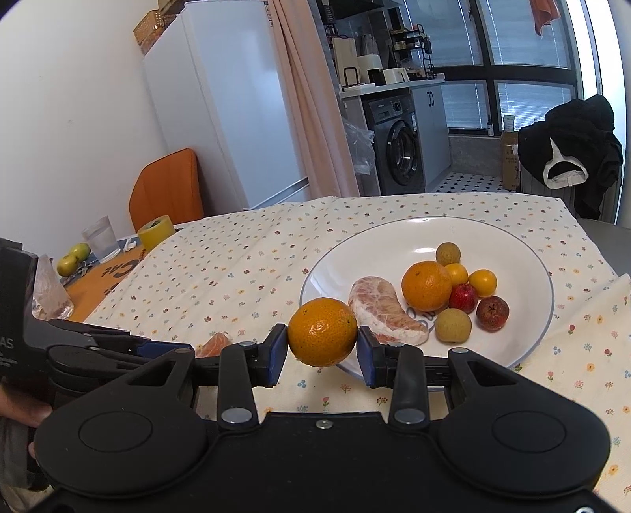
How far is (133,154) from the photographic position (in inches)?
43.42

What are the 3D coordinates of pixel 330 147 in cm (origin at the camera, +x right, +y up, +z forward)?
(2.8, 49.0, 121.1)

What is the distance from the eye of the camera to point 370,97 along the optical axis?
4.743 ft

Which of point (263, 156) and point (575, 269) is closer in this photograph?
point (575, 269)

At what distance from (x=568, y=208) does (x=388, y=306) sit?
3.454 ft

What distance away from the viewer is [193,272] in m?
0.408

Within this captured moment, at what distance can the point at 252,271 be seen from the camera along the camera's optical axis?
0.369m

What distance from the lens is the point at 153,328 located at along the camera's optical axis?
1.018ft

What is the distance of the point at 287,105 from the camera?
1.075m

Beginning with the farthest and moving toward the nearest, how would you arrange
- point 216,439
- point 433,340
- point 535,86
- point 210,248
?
point 535,86 > point 210,248 > point 433,340 > point 216,439

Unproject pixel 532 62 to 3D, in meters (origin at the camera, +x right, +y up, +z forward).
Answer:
(1.683, 1.600, 1.505)

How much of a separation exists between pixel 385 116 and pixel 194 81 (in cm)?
110.9

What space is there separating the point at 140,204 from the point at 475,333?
137.7 cm

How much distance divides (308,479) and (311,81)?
128.2 centimetres

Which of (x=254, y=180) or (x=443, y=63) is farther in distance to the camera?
(x=443, y=63)

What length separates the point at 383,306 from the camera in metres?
0.230

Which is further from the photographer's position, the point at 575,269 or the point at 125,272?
the point at 125,272

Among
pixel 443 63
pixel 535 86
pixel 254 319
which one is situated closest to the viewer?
pixel 254 319

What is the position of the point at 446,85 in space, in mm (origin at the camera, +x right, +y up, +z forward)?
(1102, 1579, 2153)

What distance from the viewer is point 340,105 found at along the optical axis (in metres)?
1.366

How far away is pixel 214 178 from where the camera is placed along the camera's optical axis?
106.9cm

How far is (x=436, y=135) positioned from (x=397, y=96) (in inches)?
27.57

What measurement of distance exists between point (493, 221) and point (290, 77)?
1.038m
